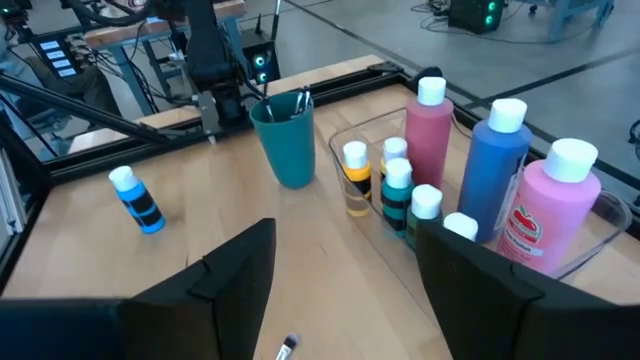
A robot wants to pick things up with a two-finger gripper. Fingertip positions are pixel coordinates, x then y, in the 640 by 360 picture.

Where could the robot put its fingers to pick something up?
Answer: [[111, 202], [149, 179]]

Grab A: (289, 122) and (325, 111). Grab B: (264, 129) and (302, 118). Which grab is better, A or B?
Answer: A

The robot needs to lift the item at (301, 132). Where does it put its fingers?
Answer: [[252, 129], [316, 114]]

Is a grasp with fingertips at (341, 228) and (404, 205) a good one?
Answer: No

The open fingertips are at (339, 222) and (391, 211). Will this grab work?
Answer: No

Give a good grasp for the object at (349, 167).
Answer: [[328, 182], [371, 159]]

